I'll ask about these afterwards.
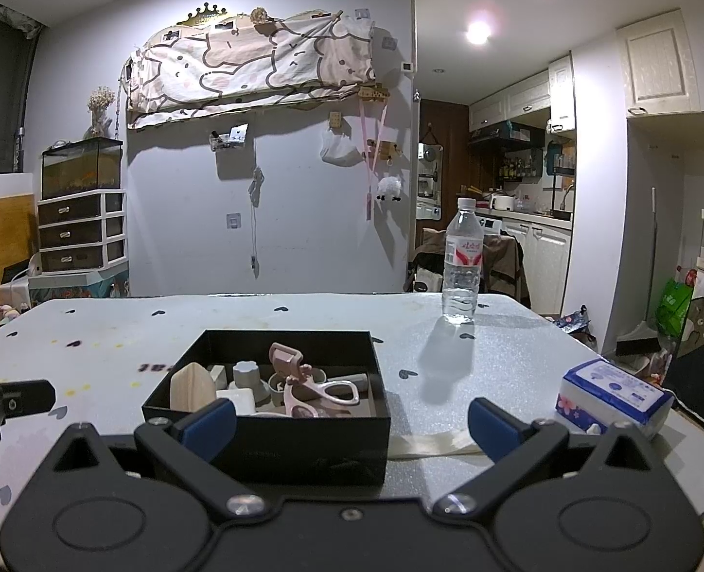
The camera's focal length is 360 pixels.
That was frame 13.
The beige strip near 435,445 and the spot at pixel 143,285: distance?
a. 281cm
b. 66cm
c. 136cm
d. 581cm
c.
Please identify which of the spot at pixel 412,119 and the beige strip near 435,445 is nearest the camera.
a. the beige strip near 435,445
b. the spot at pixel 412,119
a.
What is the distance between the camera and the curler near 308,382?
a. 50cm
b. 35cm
b.
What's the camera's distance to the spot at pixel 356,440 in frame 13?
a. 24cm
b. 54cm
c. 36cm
a.
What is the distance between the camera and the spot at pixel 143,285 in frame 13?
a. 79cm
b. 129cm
b.
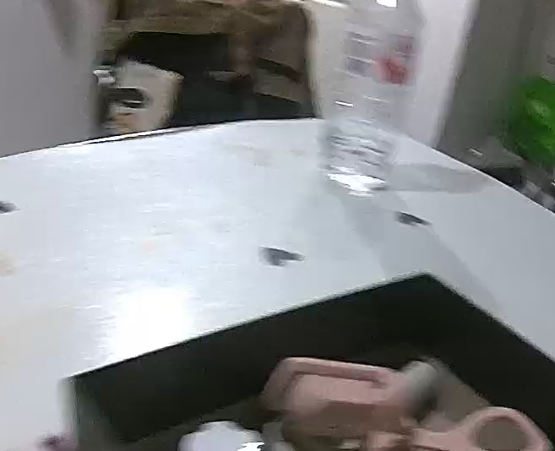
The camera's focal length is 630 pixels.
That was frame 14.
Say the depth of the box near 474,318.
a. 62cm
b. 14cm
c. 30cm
c.
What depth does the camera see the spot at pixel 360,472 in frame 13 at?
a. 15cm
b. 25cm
b.
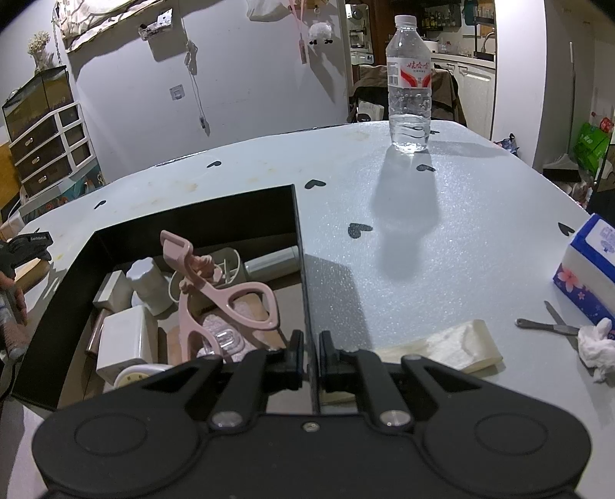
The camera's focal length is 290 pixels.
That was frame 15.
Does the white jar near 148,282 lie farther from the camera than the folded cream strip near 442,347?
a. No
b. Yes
b.
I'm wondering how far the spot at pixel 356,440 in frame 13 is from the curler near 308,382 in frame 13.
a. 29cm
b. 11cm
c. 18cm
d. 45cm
b.
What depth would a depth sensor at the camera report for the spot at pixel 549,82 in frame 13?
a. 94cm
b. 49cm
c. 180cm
c.
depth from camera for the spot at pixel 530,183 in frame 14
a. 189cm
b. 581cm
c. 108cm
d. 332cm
a.
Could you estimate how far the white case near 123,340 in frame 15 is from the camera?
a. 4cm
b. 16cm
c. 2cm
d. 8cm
b.
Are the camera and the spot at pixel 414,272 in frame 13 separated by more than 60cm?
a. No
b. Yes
b.
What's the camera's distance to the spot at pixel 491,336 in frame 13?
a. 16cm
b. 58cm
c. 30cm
b.
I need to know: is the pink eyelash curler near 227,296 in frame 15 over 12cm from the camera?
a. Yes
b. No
a.
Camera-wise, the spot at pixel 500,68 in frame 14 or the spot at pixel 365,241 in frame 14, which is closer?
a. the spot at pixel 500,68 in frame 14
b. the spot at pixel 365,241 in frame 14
b.
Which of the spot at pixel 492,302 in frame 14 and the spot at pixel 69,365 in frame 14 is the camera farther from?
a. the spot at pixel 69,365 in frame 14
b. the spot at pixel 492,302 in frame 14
b.
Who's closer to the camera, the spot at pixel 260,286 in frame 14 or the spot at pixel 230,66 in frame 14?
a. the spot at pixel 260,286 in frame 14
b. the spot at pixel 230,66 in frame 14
a.
